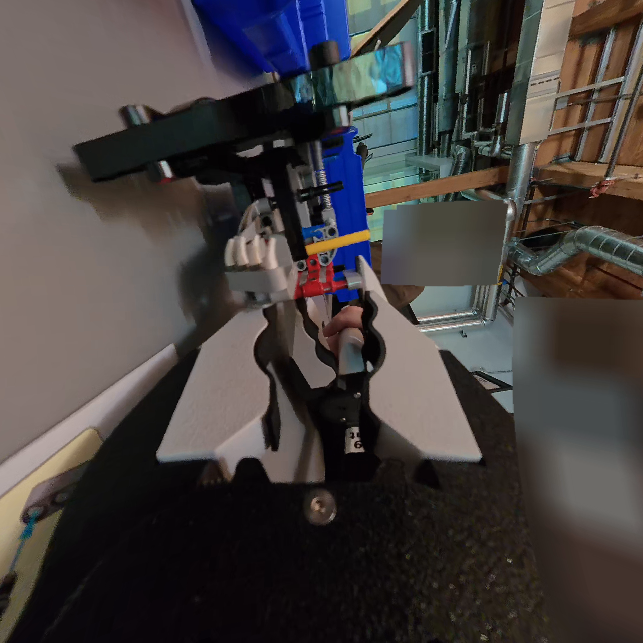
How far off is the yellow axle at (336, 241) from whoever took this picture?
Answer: 0.131 m
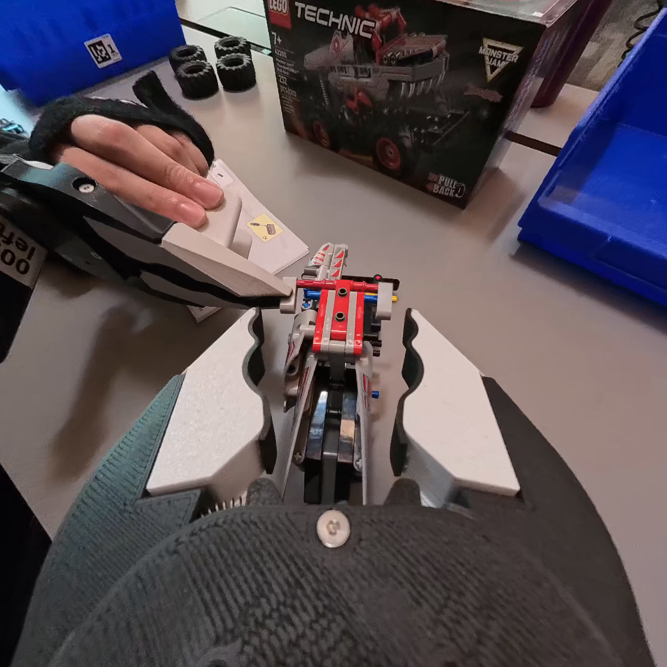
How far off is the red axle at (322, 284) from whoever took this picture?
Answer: 0.159 m
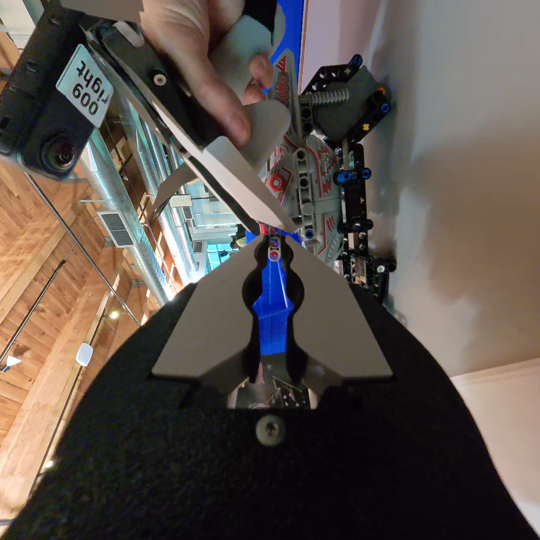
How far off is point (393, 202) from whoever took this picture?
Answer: 0.166 m
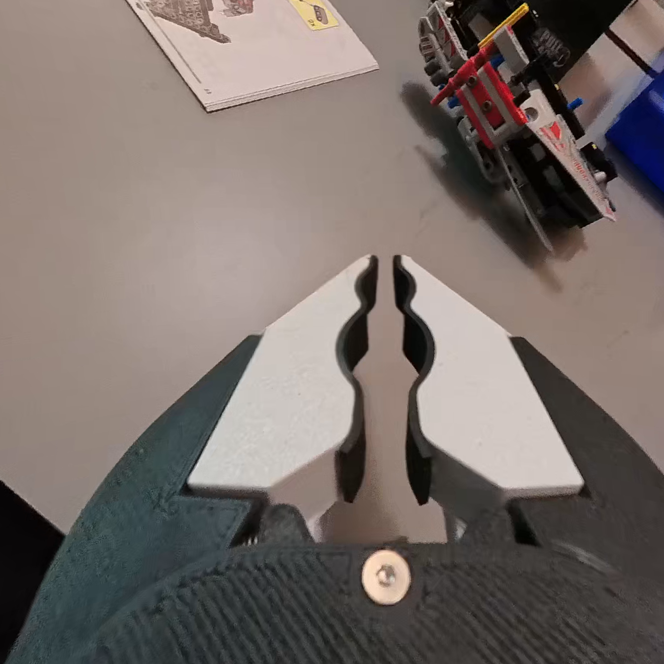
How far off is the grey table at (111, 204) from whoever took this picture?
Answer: 0.191 m
